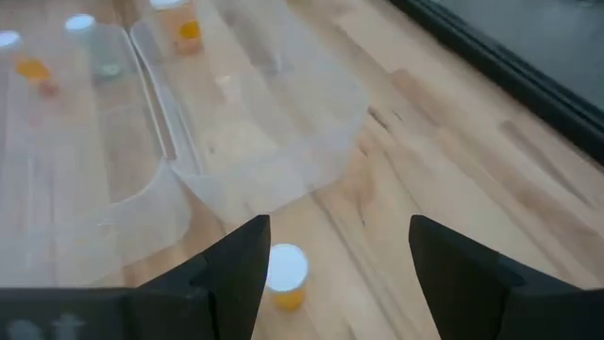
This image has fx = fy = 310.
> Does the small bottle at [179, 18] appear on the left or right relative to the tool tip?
My answer: left.
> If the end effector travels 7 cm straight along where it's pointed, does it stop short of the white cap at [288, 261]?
no
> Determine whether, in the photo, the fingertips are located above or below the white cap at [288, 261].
The fingertips appear above the white cap at [288, 261] in the photo.
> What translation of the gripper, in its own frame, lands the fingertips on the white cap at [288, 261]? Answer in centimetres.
Shift 1.9 cm to the left, 4.9 cm down and 4.4 cm forward.
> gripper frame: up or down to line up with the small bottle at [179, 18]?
Shift up.
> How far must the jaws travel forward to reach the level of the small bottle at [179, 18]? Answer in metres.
0.290 m in the pointing direction.
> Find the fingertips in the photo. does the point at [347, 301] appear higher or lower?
The point at [347, 301] is lower in the photo.
